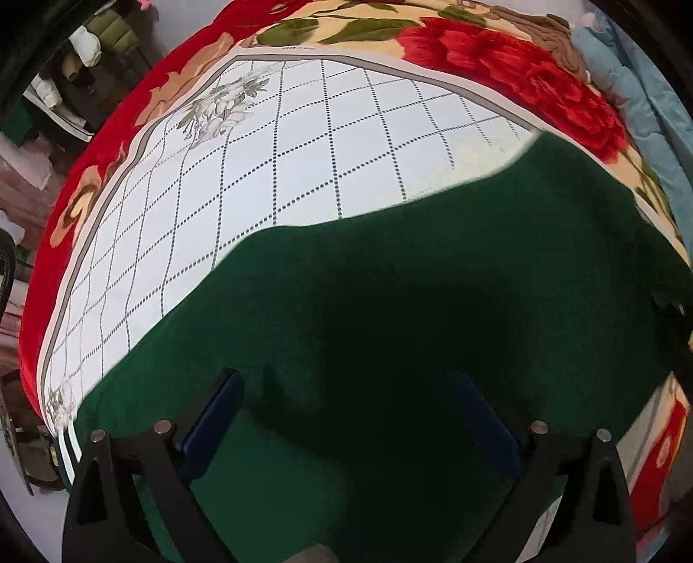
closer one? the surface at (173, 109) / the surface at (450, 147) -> The surface at (450, 147) is closer.
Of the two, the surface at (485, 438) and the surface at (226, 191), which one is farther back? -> The surface at (226, 191) is the farther one.
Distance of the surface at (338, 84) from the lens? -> Somewhere near 23.8 centimeters.
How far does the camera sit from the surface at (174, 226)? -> 20.8 centimeters.
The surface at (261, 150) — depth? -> 21.9 centimeters, roughly.
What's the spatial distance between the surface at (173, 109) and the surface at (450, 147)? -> roughly 38.4 centimeters
